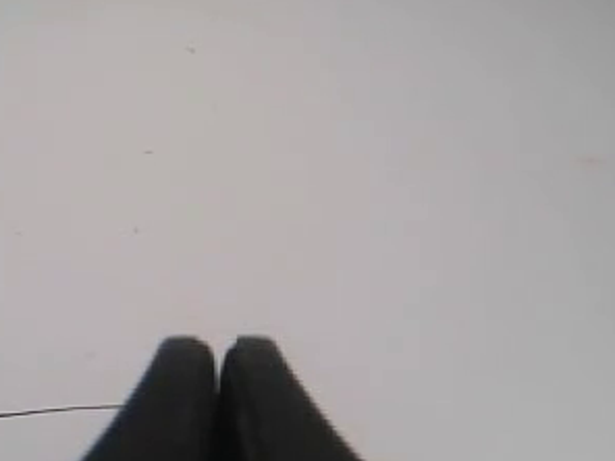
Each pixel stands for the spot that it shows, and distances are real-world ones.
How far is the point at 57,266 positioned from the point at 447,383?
0.160 metres

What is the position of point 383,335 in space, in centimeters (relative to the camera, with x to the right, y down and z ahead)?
(2.8, 3.9, 39.3)

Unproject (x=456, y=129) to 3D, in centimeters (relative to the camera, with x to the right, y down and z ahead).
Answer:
(7.3, -5.0, 51.7)

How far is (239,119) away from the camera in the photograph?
512 mm

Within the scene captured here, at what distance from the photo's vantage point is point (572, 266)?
43.5 cm

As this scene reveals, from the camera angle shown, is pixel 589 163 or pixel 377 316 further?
pixel 589 163

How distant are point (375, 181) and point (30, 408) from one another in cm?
19.7

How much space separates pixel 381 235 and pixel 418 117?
0.104 m

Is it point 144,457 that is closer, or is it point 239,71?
point 144,457

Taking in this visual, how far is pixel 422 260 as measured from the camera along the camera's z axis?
431mm

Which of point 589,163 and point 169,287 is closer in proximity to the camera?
point 169,287

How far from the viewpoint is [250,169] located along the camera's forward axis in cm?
47.7

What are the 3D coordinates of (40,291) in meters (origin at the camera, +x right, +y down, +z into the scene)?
(-0.105, 0.024, 0.398)

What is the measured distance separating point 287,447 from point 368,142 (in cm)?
41.9

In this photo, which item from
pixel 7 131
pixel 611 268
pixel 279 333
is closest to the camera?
pixel 279 333

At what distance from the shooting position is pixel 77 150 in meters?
0.480

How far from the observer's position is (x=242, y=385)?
10.3 centimetres

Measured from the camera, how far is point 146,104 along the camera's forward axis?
520mm

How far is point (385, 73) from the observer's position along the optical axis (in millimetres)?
562

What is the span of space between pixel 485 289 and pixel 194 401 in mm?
331

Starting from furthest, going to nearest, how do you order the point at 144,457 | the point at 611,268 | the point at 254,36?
the point at 254,36 > the point at 611,268 > the point at 144,457

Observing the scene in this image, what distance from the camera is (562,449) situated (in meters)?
0.355

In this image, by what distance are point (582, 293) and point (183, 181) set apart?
0.579 ft
